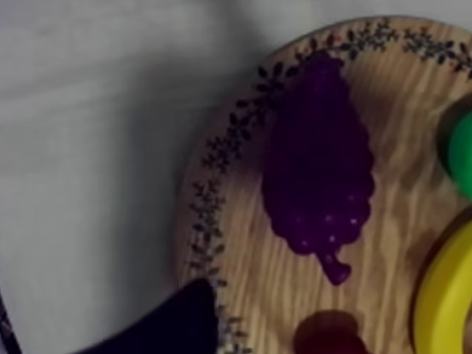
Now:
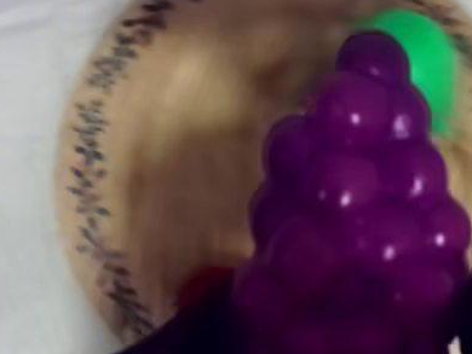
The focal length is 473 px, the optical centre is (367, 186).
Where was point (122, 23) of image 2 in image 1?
[230, 104]
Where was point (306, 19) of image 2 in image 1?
[409, 102]
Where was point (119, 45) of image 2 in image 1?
[227, 126]
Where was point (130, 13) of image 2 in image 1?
[237, 94]
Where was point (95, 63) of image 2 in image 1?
[202, 143]
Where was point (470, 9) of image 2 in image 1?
out of view
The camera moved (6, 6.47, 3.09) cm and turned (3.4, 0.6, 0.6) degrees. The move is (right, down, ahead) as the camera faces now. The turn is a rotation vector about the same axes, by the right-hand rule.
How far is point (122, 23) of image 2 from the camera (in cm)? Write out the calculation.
In image 1: (230, 104)
Lens distortion: too large to triangulate
Estimated depth ≈ 23.9 cm
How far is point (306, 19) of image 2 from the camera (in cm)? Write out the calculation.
In image 1: (409, 102)
Lens distortion: too large to triangulate
Estimated depth ≈ 27.1 cm
